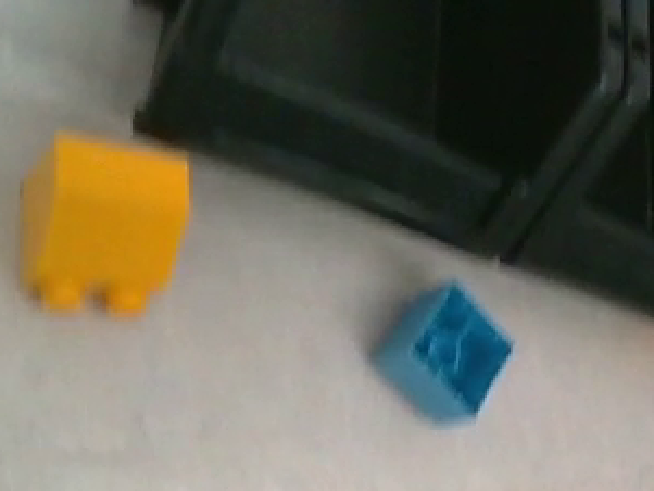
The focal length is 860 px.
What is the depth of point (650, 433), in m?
0.353
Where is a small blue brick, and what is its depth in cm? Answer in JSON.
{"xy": [444, 355], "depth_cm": 27.7}
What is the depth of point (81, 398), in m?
0.214
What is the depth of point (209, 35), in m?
0.198
